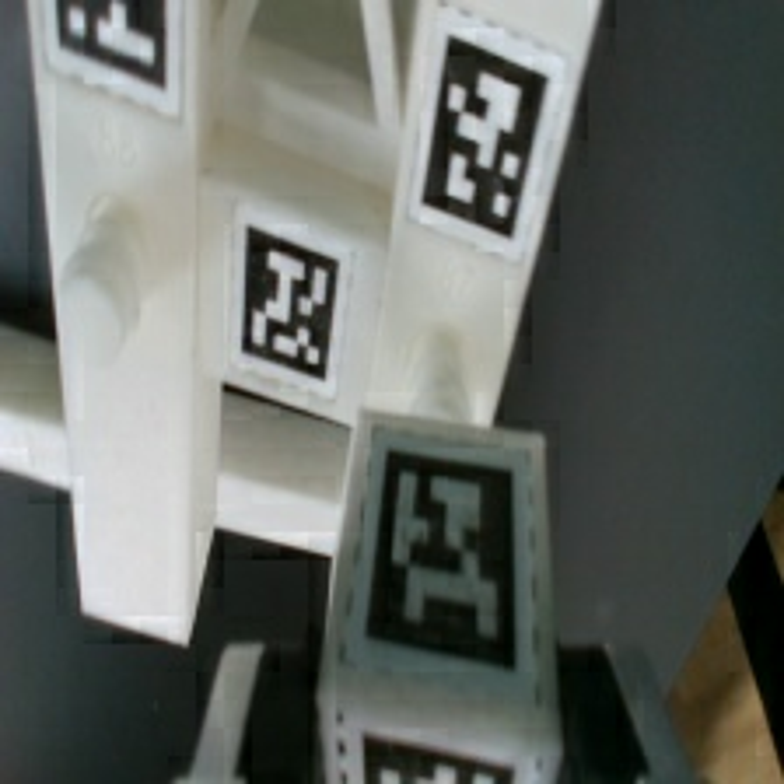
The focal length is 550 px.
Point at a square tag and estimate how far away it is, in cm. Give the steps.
Location: (131, 50)
Edge pixels: (50, 57), (180, 57)
Size in the image = 180 - 50 = 130 px
Real size ≈ 2.5 cm
Distance from the camera = focal length × real size / size in the image = 550 × 2.5 / 130 = 10.6 cm
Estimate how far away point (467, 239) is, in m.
0.116
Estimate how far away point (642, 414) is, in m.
0.263
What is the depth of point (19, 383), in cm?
23.5
